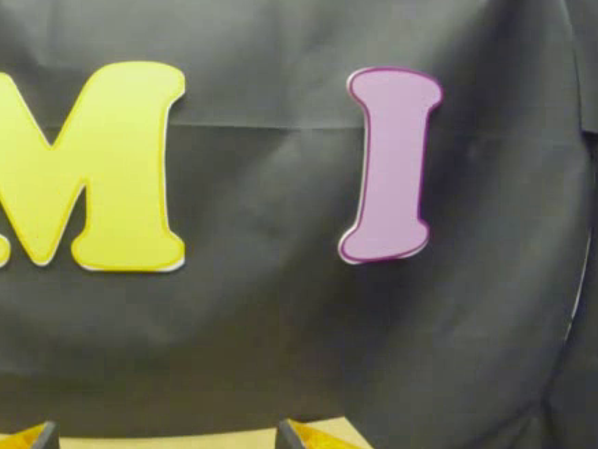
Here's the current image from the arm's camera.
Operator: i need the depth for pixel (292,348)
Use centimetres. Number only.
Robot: 66.5
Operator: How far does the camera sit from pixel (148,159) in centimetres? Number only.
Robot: 54.2
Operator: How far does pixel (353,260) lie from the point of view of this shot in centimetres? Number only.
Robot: 64.3
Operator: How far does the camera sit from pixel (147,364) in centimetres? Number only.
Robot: 57.8
